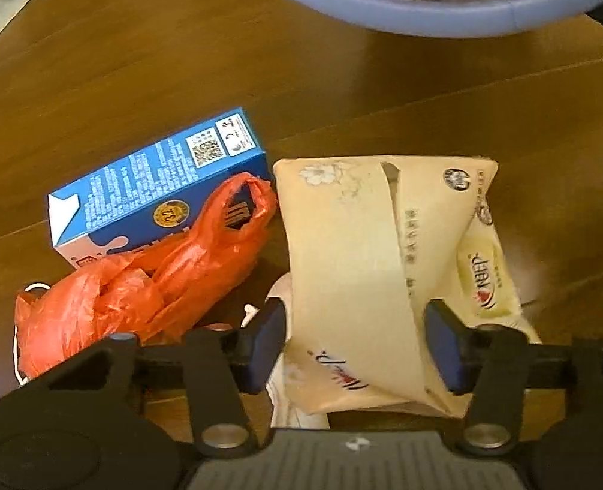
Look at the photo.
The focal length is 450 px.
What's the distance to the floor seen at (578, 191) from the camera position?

0.216 m

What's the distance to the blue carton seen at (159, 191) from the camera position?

0.217 m

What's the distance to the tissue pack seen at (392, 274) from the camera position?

0.146 m

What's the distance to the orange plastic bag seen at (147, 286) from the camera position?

0.198 m

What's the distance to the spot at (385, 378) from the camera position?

0.142 m

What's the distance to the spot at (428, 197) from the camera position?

0.154 m

